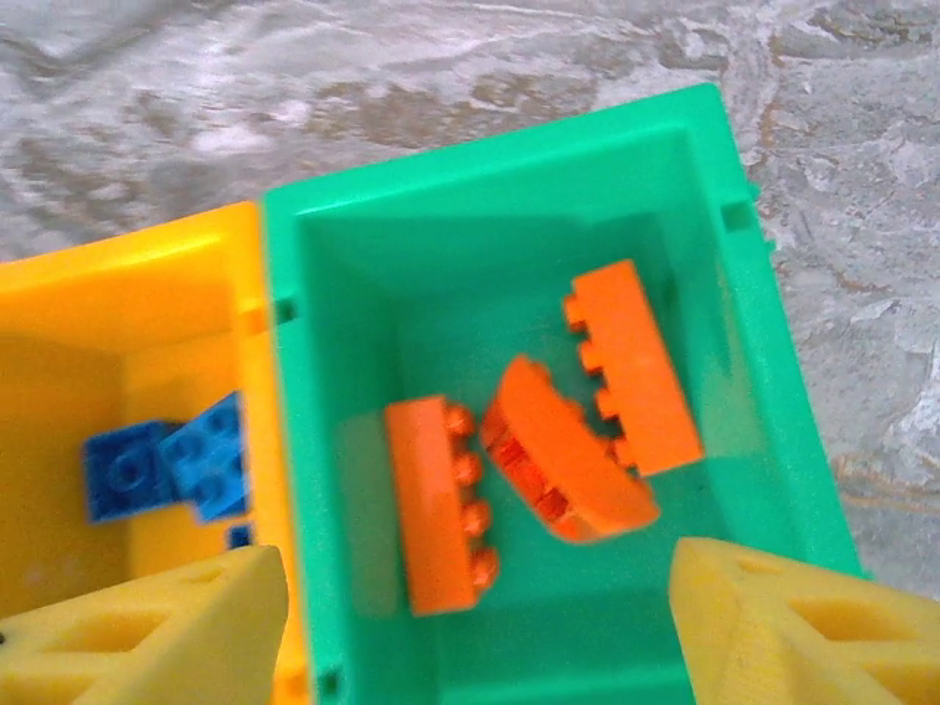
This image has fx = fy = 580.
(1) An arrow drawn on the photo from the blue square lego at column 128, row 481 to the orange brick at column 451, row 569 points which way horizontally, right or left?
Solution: right
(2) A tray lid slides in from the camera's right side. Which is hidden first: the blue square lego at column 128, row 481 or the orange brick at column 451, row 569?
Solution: the orange brick
